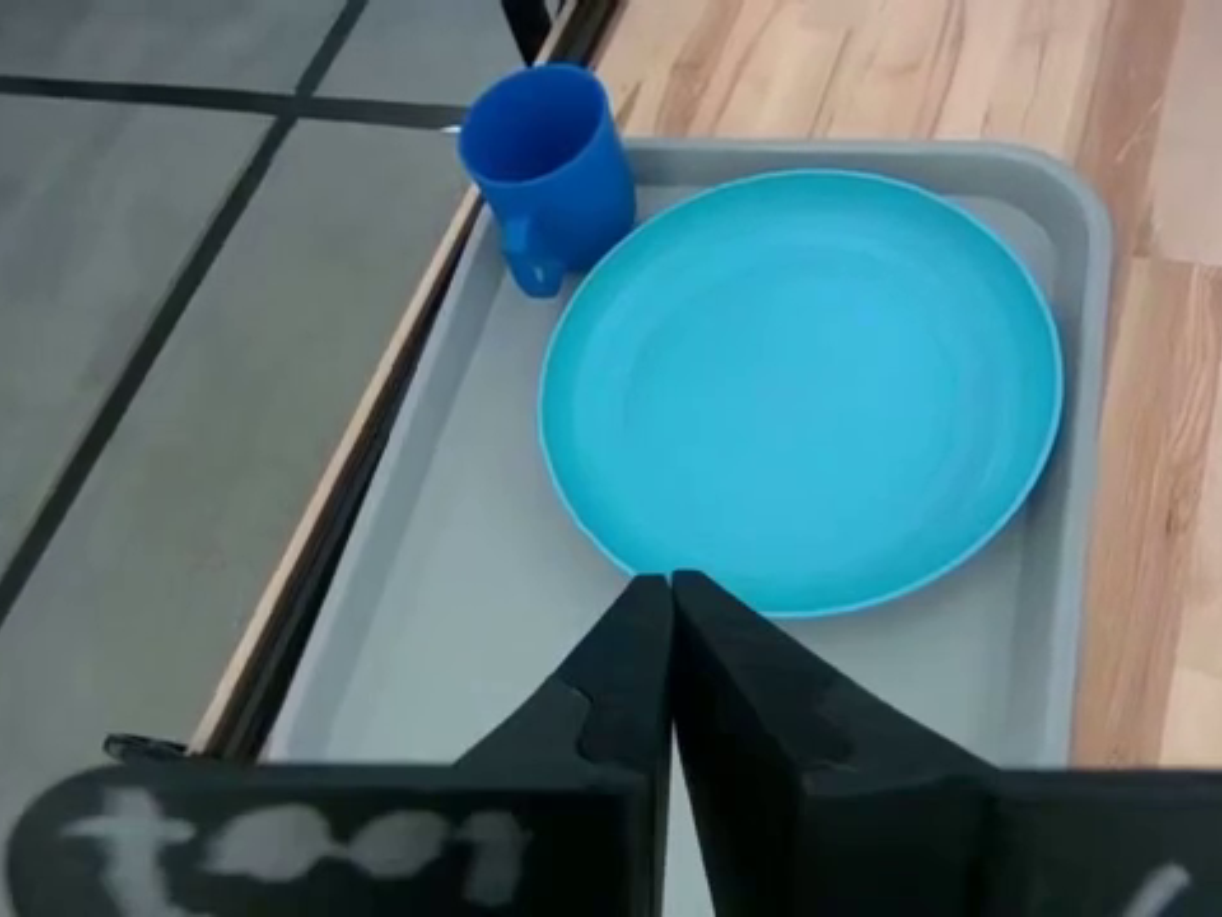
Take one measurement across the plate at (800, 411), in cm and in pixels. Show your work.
Physical size ≈ 25.8 cm
Edges: (564, 314), (1045, 463)
Apparent size = √((1045 - 564)² + (463 - 314)²) = 504 px
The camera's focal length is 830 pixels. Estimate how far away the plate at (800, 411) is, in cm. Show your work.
Distance = focal length × physical size / apparent size = 830 × 25.8 / 504 = 42.5 cm
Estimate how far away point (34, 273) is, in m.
2.249
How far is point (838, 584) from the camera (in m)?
0.382
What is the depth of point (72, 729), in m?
1.572
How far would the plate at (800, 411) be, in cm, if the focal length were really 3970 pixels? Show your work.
Distance = focal length × physical size / apparent size = 3970 × 25.8 / 504 = 203.2 cm
